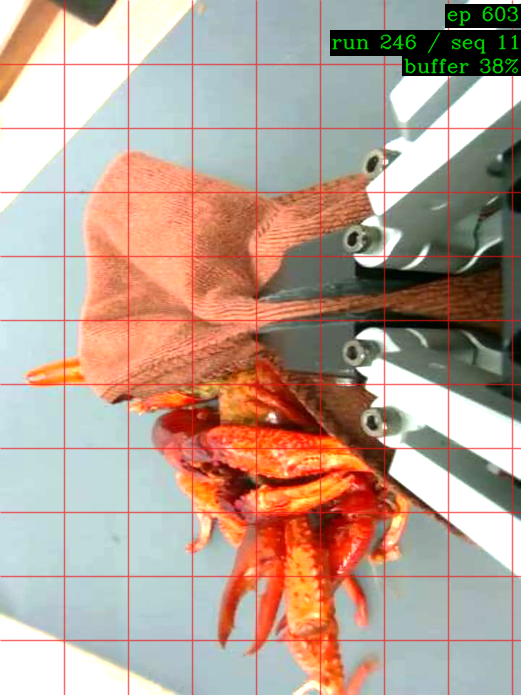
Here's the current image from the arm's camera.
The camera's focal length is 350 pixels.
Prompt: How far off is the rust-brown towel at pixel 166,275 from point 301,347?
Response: Roughly 7.8 cm.

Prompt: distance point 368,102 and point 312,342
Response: Roughly 14.4 cm.

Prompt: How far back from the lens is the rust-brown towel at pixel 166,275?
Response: Roughly 16.4 cm.

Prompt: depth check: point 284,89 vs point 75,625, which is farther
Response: Point 75,625.

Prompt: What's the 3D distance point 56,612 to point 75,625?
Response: Roughly 1.8 cm.

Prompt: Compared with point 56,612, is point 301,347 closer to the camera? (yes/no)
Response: Yes.

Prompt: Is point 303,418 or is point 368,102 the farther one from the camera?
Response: Point 368,102.

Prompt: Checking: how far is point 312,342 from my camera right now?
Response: Roughly 10.3 cm.

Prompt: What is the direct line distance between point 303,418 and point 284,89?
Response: Roughly 18.9 cm.

